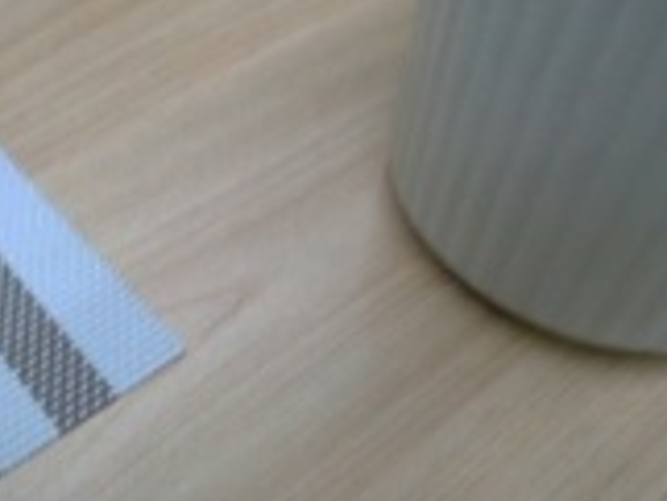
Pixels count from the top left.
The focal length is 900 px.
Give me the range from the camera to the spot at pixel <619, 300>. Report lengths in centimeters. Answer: 15.3
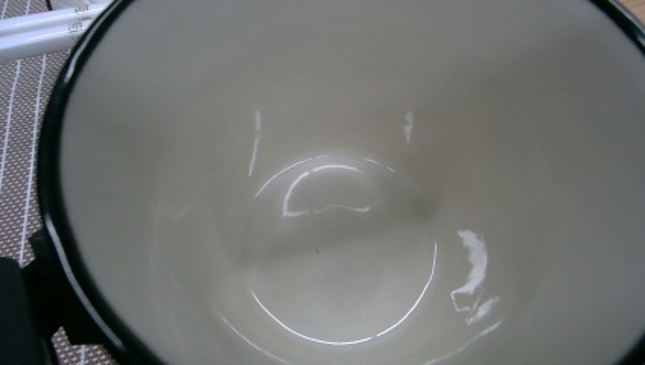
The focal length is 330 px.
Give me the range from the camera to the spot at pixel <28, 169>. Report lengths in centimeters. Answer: 15.1
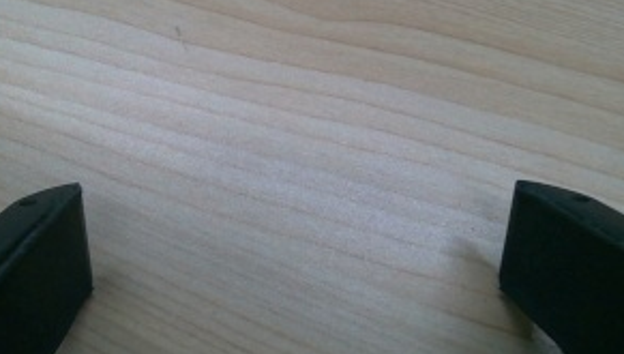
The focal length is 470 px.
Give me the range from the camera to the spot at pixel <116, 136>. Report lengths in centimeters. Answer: 13.8
